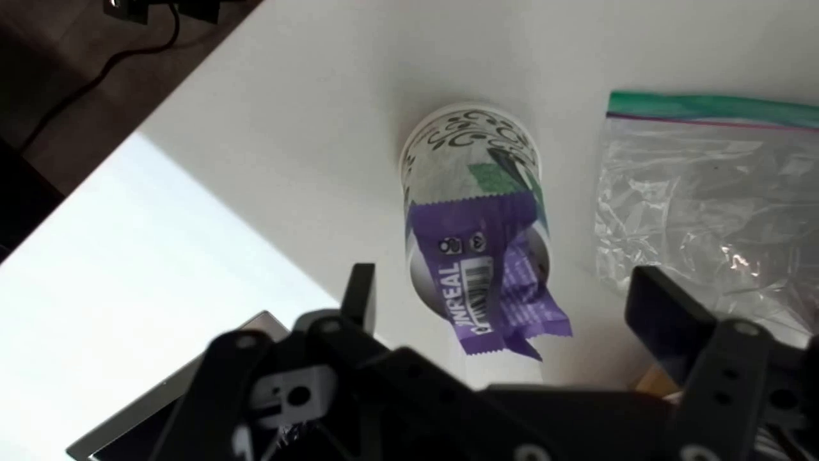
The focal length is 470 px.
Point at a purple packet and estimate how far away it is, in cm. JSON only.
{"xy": [482, 276], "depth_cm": 17.8}
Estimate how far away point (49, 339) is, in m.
0.402
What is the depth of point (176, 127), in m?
0.306
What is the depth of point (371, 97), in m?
0.288
